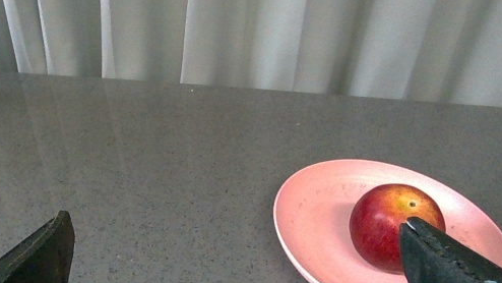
Are my fingertips within 30 centimetres of the plate seen at (316, 199)? Answer yes or no.

no

How far forward of the tool tip is the apple seen at (389, 204), along the tool axis? Round it. Say it as you would aloud.

twenty-one centimetres

How far left or right should I steer the arm to line up with the apple seen at (389, 204)? Round it. Say it as you would aloud.

right: seventeen centimetres

